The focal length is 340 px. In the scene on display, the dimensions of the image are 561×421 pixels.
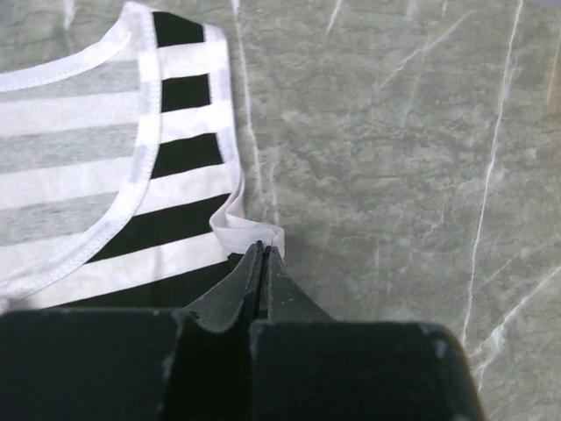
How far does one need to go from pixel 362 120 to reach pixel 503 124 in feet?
0.395

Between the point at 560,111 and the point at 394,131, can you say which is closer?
the point at 394,131

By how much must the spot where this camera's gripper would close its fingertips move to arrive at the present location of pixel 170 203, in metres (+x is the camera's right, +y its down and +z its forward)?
(-0.058, -0.023, 0.051)

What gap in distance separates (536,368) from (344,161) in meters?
0.203

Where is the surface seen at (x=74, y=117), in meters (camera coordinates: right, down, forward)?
(-0.117, -0.054, 0.195)

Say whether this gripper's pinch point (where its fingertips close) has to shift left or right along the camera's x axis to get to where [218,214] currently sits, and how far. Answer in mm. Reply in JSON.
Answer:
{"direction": "left", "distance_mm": 30}

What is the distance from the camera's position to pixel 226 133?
0.699 feet

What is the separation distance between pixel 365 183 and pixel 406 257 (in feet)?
0.186

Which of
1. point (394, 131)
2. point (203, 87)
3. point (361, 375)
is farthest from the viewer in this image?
point (394, 131)

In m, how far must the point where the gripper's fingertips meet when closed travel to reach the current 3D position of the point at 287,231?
0.067

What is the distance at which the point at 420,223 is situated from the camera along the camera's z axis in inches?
9.32

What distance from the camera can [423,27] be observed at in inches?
10.17

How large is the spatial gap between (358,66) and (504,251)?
0.563 feet

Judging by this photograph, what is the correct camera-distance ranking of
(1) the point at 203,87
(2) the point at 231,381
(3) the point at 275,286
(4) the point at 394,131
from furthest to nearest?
(4) the point at 394,131 > (1) the point at 203,87 > (3) the point at 275,286 > (2) the point at 231,381

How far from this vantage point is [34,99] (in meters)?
0.192

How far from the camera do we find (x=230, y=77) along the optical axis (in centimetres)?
21.9

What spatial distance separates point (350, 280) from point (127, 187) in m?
0.147

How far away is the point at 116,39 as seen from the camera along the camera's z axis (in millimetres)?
205

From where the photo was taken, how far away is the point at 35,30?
0.197m

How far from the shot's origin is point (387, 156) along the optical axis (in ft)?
0.779

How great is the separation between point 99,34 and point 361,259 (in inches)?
8.40

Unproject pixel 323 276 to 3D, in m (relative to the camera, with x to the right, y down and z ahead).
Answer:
(0.028, 0.040, 0.216)

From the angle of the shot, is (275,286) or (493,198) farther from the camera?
(493,198)

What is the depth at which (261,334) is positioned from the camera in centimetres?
3.3

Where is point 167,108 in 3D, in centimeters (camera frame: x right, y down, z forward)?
(-6.7, -6.3, 20.7)

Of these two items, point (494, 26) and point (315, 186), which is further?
point (494, 26)

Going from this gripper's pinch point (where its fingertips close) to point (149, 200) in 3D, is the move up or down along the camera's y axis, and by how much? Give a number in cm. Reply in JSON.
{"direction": "up", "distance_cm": 2.5}
